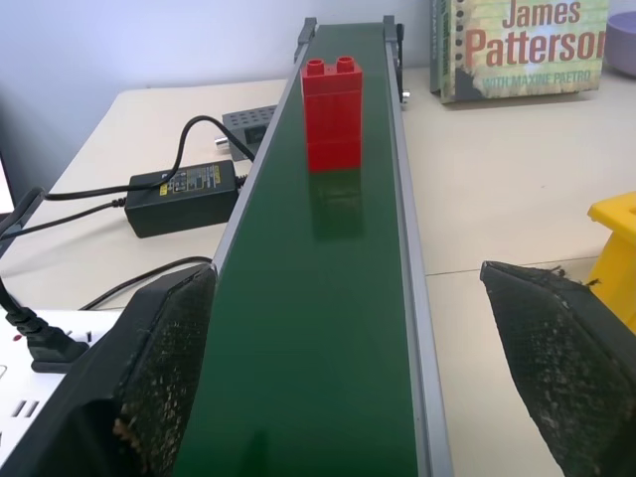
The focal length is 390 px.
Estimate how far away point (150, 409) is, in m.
0.062
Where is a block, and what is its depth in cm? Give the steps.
Location: (332, 86)
Edges: (331, 64), (338, 169)
Size in pixels = sqrt((338 - 331)^2 + (169 - 64)^2) = 105 px
True size: about 5.8 cm
Distance from the camera = focal length * true size / size in pixels = 390 * 5.8 / 105 = 21.5 cm
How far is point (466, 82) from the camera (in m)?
0.437
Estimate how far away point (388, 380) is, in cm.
13.2
